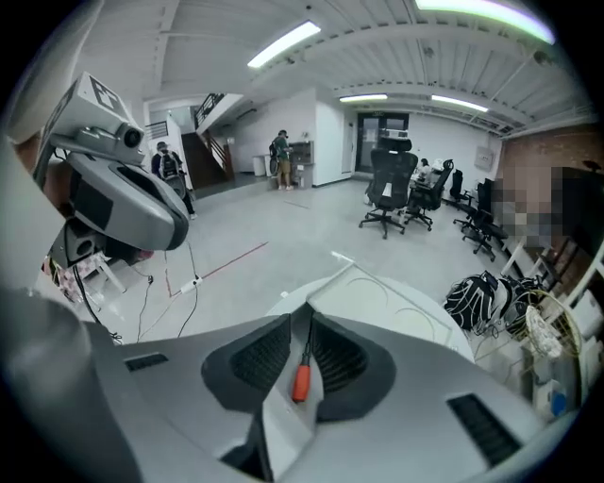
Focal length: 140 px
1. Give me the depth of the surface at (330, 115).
roughly 288.1 centimeters
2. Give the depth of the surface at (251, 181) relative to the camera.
roughly 346.3 centimeters
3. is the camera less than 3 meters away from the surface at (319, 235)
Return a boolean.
true
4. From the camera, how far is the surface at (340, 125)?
roughly 323.9 centimeters
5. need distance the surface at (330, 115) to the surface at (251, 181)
roughly 270.5 centimeters
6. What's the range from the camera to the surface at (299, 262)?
roughly 134.2 centimeters
